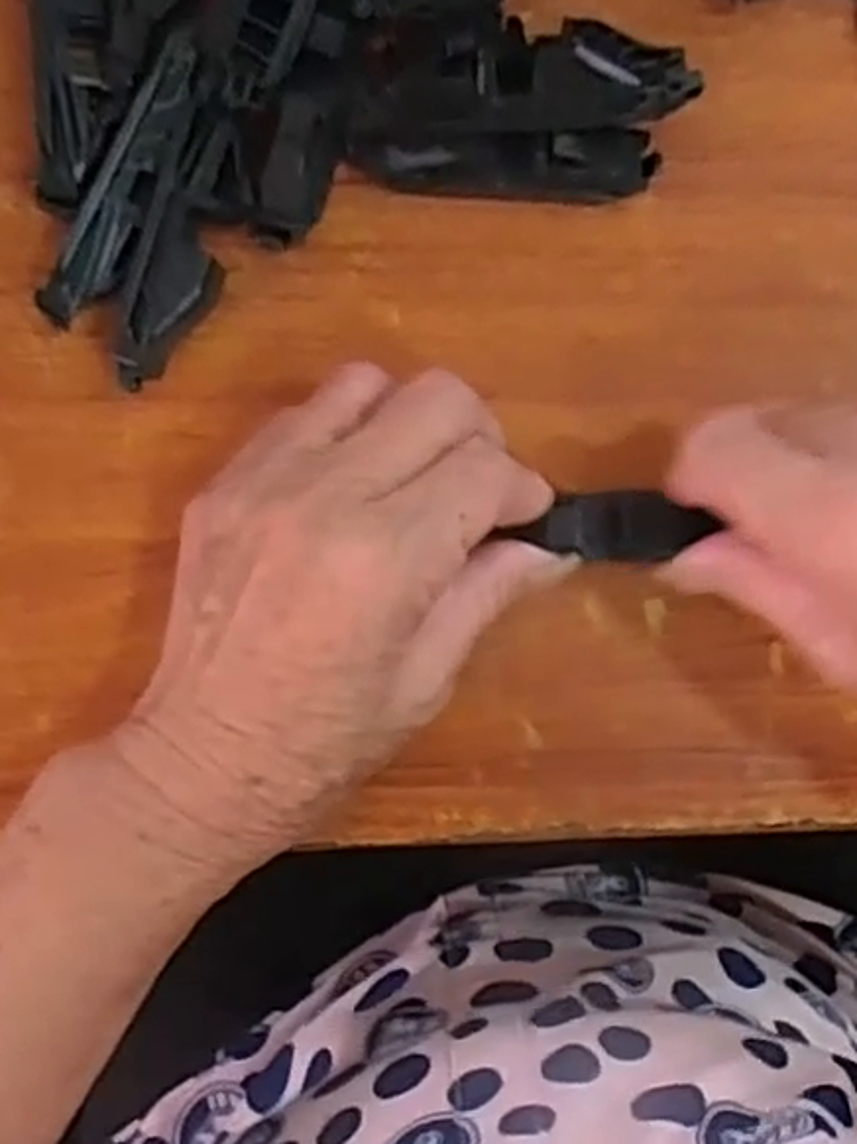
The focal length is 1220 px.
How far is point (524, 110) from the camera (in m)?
0.302
